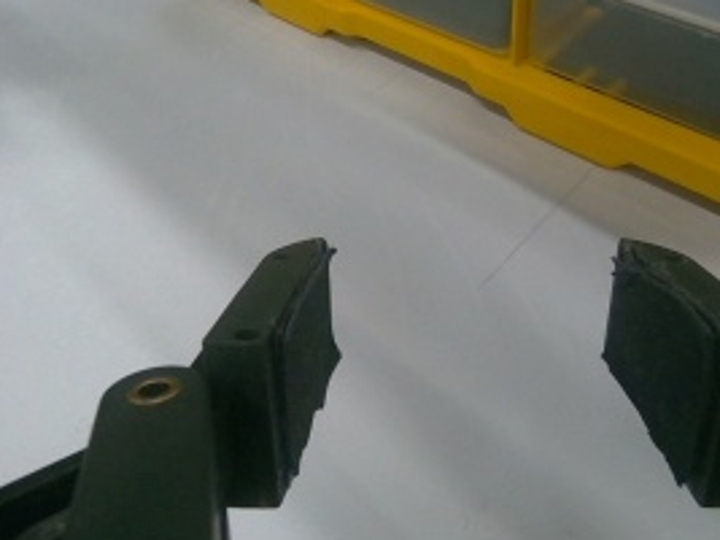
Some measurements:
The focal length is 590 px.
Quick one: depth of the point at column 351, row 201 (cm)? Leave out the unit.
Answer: 25.9
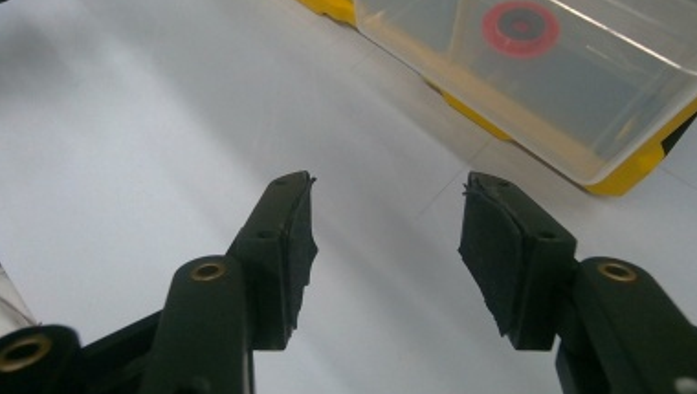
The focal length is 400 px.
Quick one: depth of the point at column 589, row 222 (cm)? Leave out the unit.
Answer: 24.8
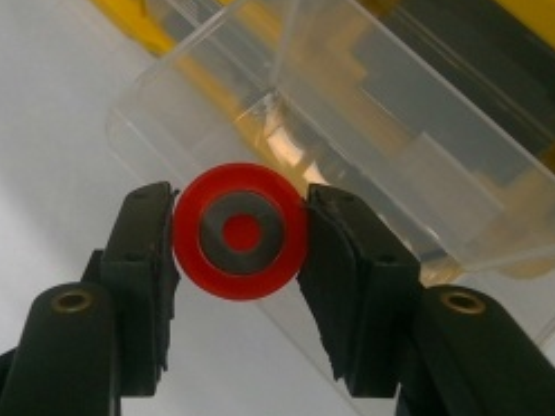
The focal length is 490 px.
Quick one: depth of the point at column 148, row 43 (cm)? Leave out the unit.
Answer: 32.7
